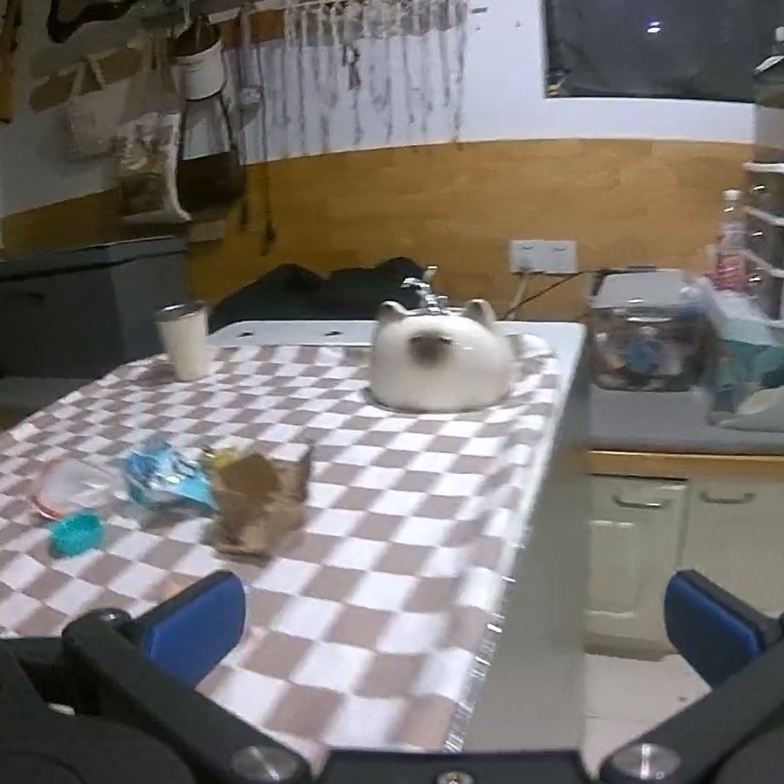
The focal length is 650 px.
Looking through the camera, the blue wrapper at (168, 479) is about 0.535 m away.
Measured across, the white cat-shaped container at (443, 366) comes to 0.117 m.
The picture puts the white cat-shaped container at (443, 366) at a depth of 0.738 m.
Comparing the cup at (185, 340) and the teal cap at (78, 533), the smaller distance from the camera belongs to the teal cap.
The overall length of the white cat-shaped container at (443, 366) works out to 0.173 m.
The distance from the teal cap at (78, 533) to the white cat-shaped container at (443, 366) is 0.430 m.
